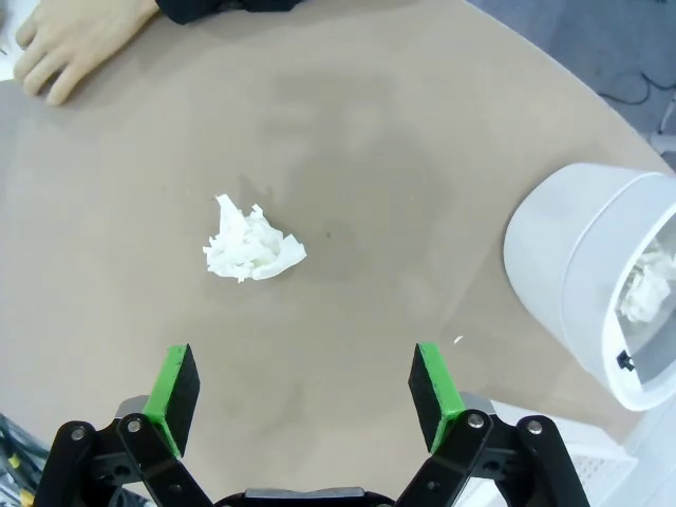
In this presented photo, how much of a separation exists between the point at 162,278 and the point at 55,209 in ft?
0.385

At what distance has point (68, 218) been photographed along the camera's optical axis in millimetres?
265

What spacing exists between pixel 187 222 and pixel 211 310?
0.072 meters

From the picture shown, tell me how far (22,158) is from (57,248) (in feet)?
0.292

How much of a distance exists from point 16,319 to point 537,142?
1.663 feet

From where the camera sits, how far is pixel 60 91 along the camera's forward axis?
0.215m

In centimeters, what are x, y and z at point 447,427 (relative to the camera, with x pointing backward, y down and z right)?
(-10.2, 4.8, 3.2)

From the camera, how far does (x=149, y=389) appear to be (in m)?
0.316

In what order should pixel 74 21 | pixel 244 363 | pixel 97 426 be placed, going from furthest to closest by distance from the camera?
pixel 97 426, pixel 244 363, pixel 74 21

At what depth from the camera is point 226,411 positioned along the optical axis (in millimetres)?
323

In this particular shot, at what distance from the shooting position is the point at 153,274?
28.2cm

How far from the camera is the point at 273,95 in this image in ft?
0.803

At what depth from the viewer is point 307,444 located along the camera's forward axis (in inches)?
13.25

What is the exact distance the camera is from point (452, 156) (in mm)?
261

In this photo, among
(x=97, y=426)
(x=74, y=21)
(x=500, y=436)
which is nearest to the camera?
(x=500, y=436)

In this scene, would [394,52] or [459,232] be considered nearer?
[394,52]

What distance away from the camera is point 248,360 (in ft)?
1.007

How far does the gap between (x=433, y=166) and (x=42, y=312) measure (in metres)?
0.371

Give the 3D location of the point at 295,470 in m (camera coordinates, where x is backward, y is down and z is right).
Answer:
(-0.348, 0.209, -0.043)

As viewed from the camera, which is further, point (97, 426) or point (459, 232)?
point (97, 426)

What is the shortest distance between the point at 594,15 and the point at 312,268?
1478mm

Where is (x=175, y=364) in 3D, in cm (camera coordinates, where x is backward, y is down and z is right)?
(-11.9, 3.4, -5.5)

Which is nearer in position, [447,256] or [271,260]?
[271,260]
